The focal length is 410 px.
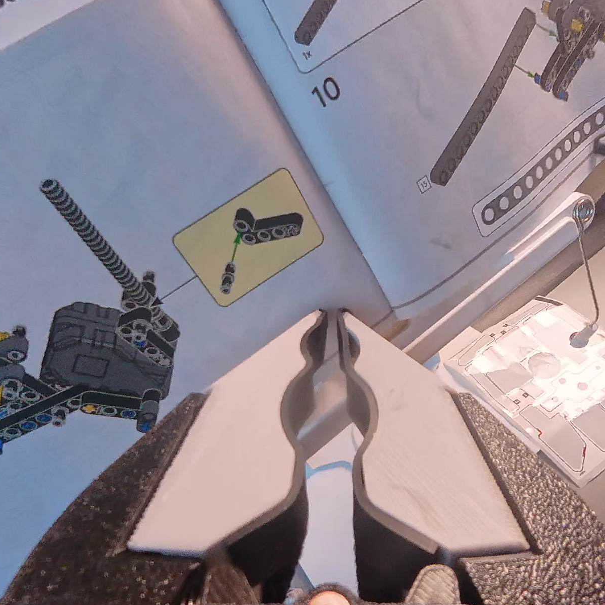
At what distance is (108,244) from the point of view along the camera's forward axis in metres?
0.12

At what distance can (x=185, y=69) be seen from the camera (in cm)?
12.2

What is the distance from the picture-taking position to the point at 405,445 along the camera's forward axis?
0.08 meters

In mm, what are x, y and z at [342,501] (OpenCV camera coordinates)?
(30, 147, 279)

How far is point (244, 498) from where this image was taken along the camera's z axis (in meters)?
0.07

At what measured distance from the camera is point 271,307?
0.445ft

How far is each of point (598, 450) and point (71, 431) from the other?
0.968ft

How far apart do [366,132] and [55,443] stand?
14.1 centimetres

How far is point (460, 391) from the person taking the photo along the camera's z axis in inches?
12.02

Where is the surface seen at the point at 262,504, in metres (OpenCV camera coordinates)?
(-0.007, 0.035, 0.067)

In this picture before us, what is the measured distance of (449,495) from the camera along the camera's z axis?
0.07m

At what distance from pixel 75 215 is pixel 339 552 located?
0.824 ft

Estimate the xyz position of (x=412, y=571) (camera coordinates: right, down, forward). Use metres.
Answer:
(0.019, 0.046, 0.062)

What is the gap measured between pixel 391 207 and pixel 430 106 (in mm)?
35

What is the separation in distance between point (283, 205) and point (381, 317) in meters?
0.06

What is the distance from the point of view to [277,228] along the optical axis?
0.13m

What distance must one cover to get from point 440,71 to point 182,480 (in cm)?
14.8

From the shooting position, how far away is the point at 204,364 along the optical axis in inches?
5.26
